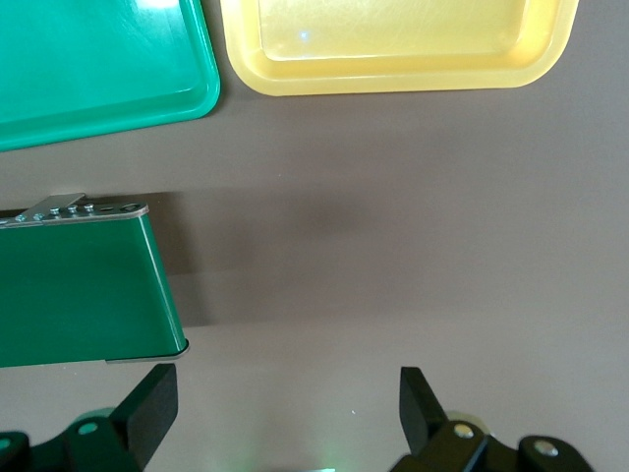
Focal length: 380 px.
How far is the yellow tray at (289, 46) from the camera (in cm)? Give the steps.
Actual span ≈ 26.4 cm
Edge pixels: (227, 47), (564, 47)
Span in the image = 564 - 227 = 337 px
Depth = focal length · actual span / span in the image = 380 · 26.4 / 337 = 29.8 cm
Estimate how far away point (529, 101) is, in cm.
34.0
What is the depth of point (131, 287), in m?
0.343
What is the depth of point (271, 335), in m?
0.461
